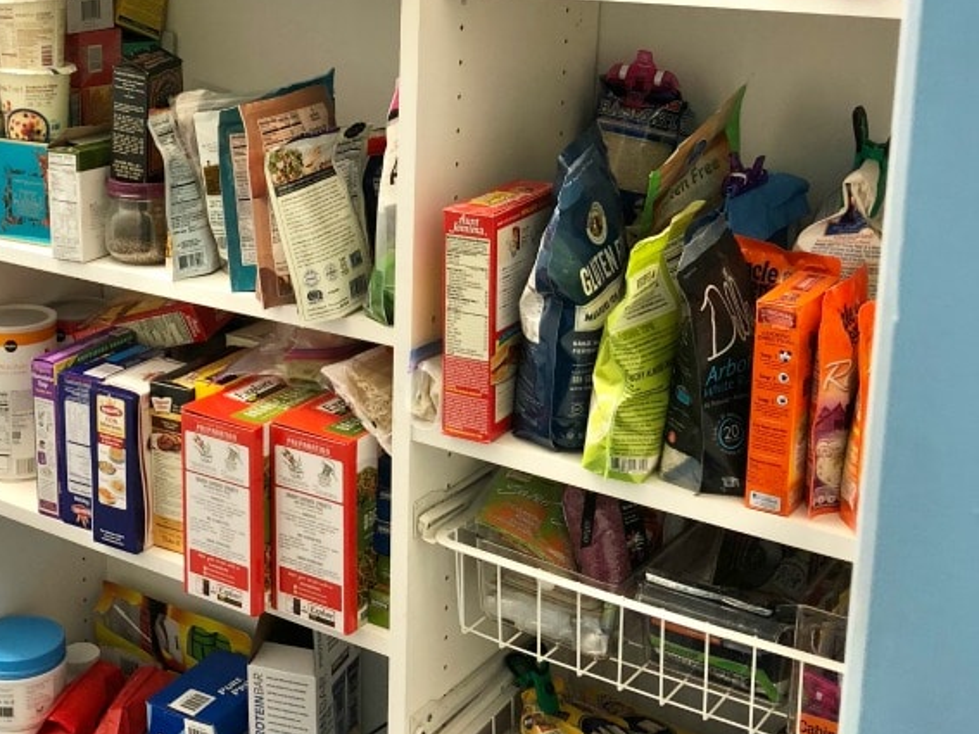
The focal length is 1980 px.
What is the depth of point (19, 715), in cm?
189.5
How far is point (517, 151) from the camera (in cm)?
155.6
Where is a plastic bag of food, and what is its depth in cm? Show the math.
Position in the image: (568, 299)
Edge pixels: (548, 442), (594, 128)
Size in pixels = sqrt((594 - 548)^2 + (442 - 128)^2) = 317 px
True size: about 22.5 cm
Distance from the camera = focal length * true size / size in pixels = 1980 * 22.5 / 317 = 140.5 cm
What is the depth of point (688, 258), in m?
1.35
